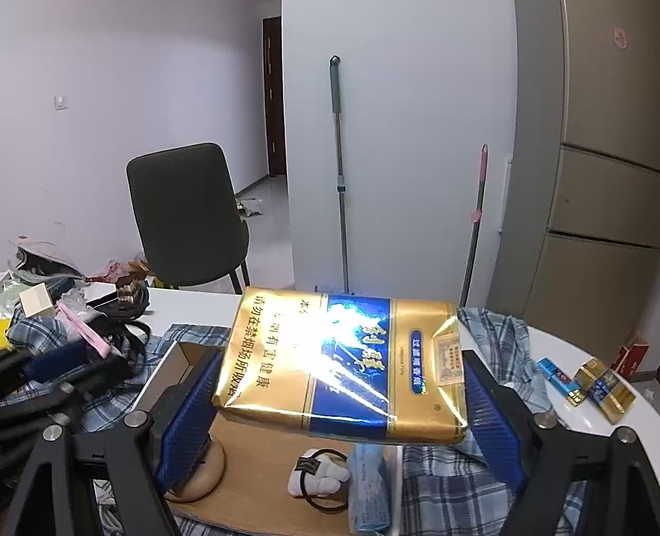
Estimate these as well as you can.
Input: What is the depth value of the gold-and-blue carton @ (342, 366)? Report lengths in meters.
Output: The camera is separated from the gold-and-blue carton @ (342, 366) by 0.105 m.
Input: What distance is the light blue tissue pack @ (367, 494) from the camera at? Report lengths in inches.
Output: The light blue tissue pack @ (367, 494) sits 7.2 in from the camera.
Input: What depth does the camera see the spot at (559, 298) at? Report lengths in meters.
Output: The spot at (559, 298) is at a depth of 0.836 m.
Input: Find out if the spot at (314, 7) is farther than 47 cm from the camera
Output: Yes
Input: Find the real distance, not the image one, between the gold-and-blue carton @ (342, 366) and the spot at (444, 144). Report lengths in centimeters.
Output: Going straight from the gold-and-blue carton @ (342, 366) to the spot at (444, 144) covers 126.5 cm.
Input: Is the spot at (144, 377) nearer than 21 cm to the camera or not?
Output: No
